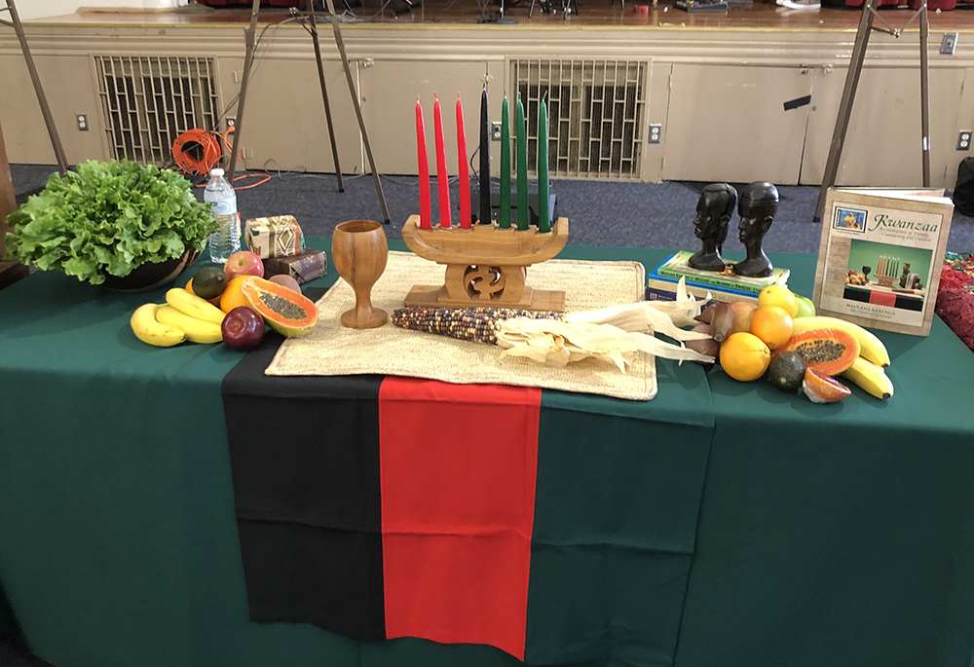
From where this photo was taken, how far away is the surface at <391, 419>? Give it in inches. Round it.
74 in
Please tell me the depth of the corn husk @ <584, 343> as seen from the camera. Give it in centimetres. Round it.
192 cm
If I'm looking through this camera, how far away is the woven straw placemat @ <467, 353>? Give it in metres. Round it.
1.98 m
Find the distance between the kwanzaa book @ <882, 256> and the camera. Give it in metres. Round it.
2.05 m
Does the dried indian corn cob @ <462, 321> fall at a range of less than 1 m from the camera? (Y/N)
N
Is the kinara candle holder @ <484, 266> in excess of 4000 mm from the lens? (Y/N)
N
